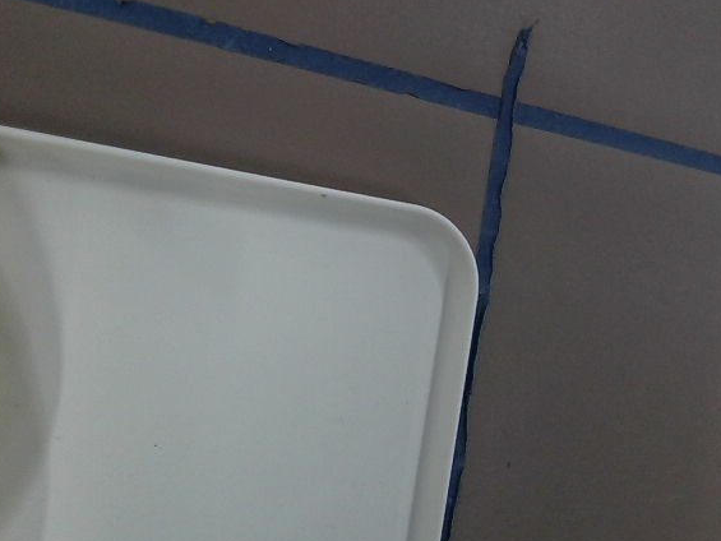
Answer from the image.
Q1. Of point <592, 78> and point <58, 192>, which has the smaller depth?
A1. Point <58, 192>.

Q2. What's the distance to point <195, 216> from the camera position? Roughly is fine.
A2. 23 cm.

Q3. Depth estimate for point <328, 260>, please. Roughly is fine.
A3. 25 cm.

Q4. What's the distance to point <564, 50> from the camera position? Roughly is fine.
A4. 28 cm.

